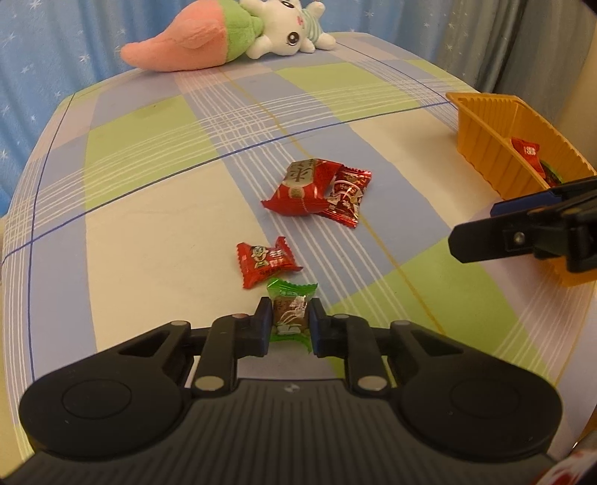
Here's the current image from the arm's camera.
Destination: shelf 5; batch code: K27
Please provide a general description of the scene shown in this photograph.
A black gripper holds a small candy in a green and brown wrapper above a table covered with a checked cloth. Three red-wrapped candies lie on the table, and an orange basket stands at the right. A plush toy rests at the far edge in front of a blue curtain with a star pattern.

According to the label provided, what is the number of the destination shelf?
The destination shelf is number 5.

Tell me the distance from the camera to pixel (478, 37).
31.1 in

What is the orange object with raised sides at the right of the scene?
A plastic basket.

i need the depth for the larger red packet @ (302, 187)
7.7 in

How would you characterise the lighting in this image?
The scene is lit well enough for the main objects to be seen clearly.

